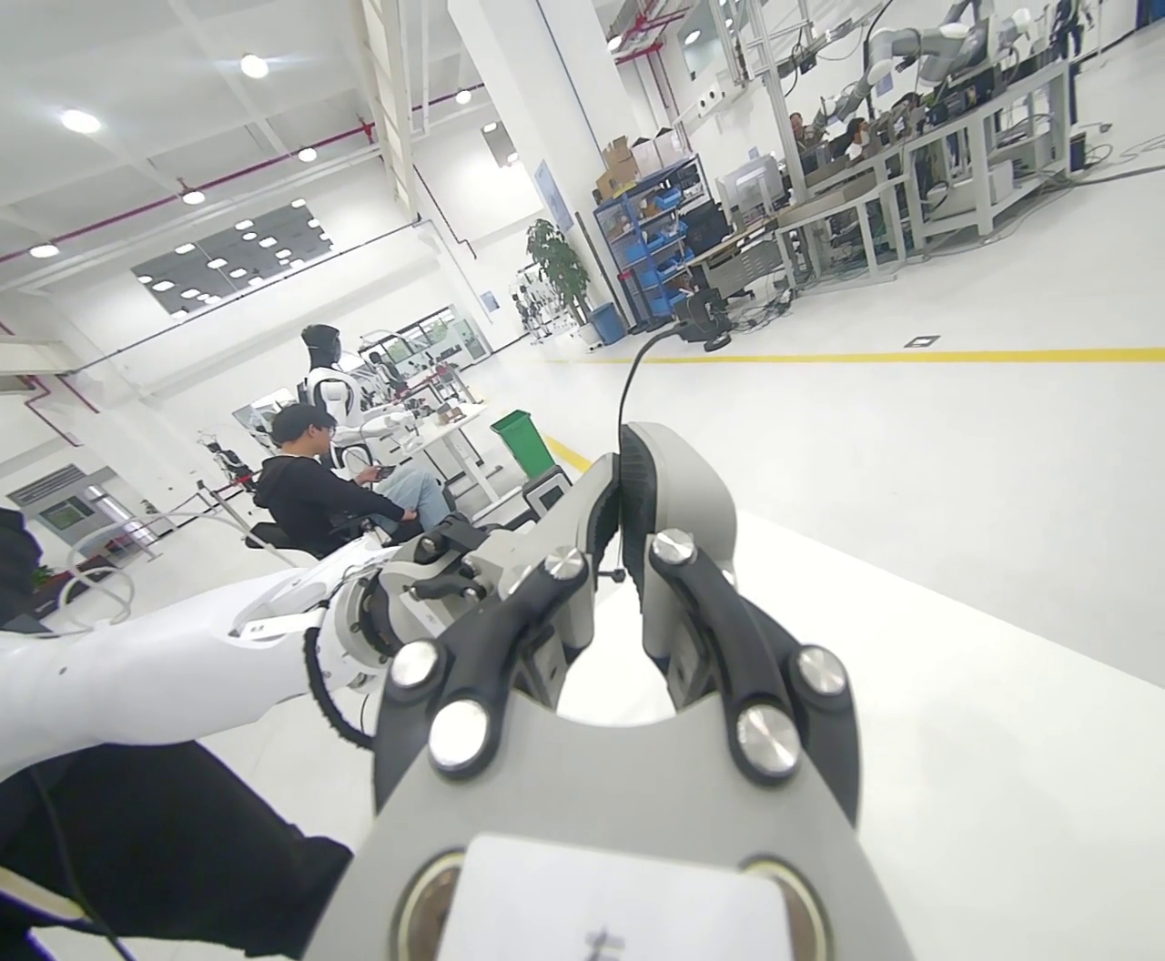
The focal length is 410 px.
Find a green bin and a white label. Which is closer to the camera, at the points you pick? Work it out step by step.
Green bin: at (515, 429), depth: about 256.8 cm
White label: at (528, 899), depth: about 4.5 cm
Comparison: 4.5 < 256.8
Answer: white label
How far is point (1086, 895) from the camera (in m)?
0.21
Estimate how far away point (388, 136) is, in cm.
515.8
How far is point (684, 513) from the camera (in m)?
0.10
